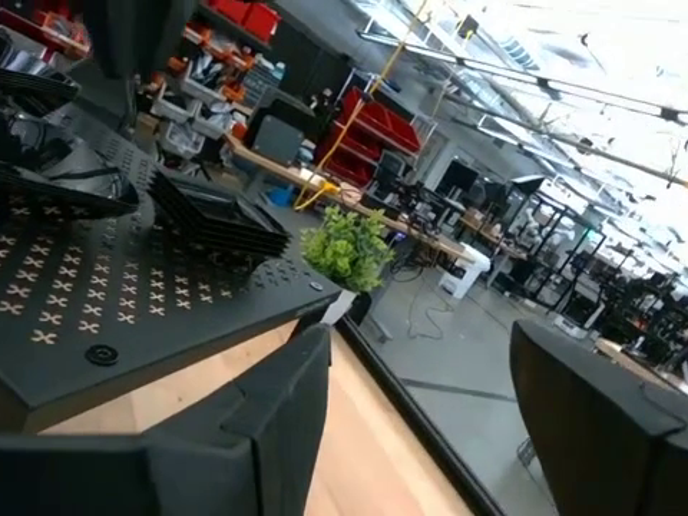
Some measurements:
the point at (611,416) depth from viewpoint: 2.5in.
farther object (the point at (156,318) | the point at (574,452)): The point at (156,318).
distance from the point at (174,92) to the point at (156,318): 78.4in.
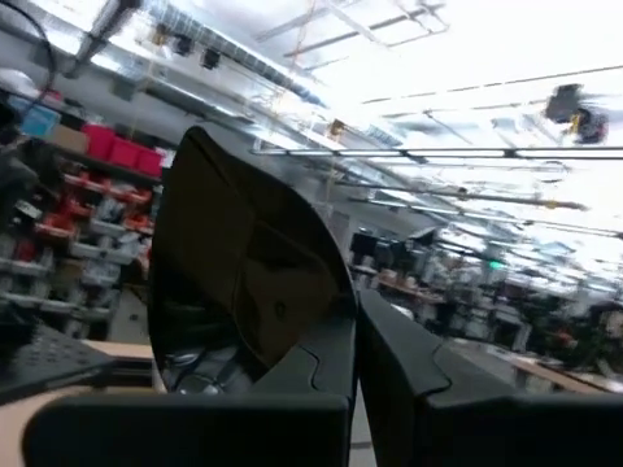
the point at (0,437) depth from viewpoint: 17.7in.
farther object (the point at (100,245) | the point at (614,57)): The point at (614,57).
distance from the point at (100,245) to the point at (57,257): 7.6in.
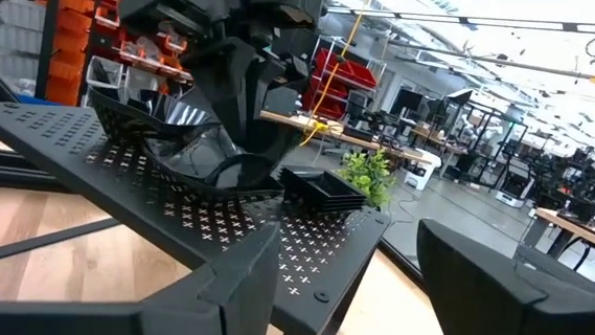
the point at (251,19) depth from viewpoint: 11.2in.
farther object (the point at (32,231) | the point at (585,305)): The point at (32,231).
distance from the point at (445,324) to the point at (114,173): 9.5in.
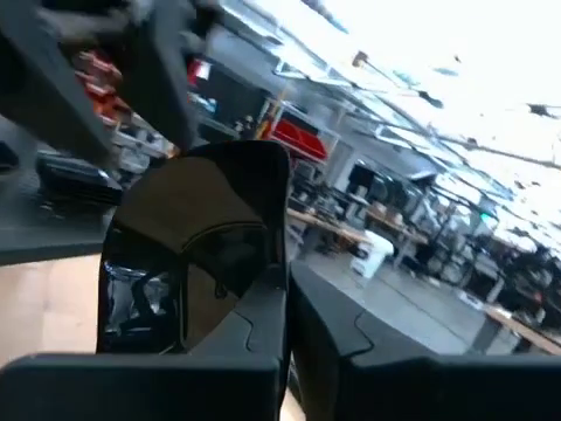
the point at (510,343) depth from viewpoint: 100.8in.
farther object (the point at (164,220) | the point at (55,202)): The point at (55,202).
distance from the point at (55,202) to the point at (187,136): 7.2in.
